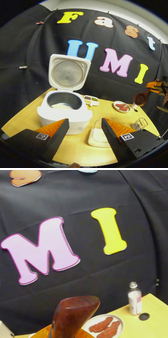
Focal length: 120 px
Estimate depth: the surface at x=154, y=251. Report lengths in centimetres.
I'd estimate 81.6 centimeters.
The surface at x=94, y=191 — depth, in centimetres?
I'd say 69.5 centimeters.
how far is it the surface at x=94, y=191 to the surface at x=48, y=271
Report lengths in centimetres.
Somewhere around 65.3 centimeters.
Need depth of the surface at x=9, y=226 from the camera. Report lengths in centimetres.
Close to 54.5 centimeters.
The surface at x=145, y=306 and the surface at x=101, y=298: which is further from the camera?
The surface at x=101, y=298.
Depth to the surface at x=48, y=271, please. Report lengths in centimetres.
About 60.7 centimeters from the camera.
